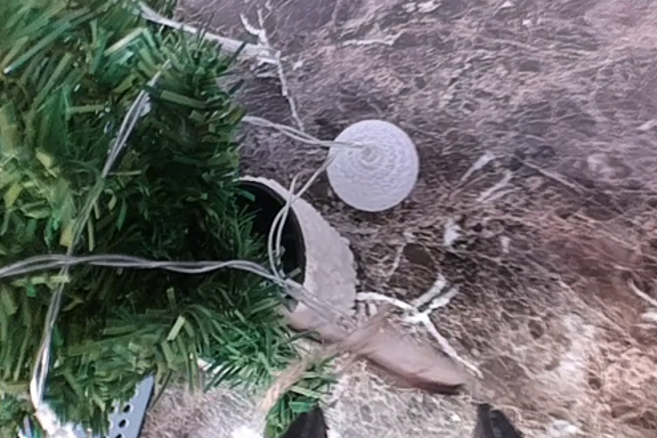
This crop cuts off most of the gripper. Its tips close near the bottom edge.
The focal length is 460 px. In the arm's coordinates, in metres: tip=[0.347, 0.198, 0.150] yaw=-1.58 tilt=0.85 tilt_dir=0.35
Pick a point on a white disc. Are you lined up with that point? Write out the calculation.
White disc: at (371, 179)
Where the gripper would land if it went straight down: (501, 385)
Offset right in the picture ≈ -0.057 m
Offset up in the picture ≈ 0.107 m
Picture right, in the arm's axes = (cos(yaw), sin(yaw)) = (cos(-1.58), sin(-1.58)) = (-0.009, -1.000)
Picture up, in the arm's axes = (-sin(yaw), cos(yaw)) = (1.000, -0.009)
Move = offset right · picture right + offset up · picture up = -0.057 · (-0.009, -1.000) + 0.107 · (1.000, -0.009) = (0.108, 0.056) m
New position = tip + move = (0.347, 0.198) + (0.108, 0.056) = (0.455, 0.254) m
Distance to move = √(0.108² + 0.056²) = 0.122 m
Lined up (within 0.02 m)? 0.122 ≥ 0.02, so no
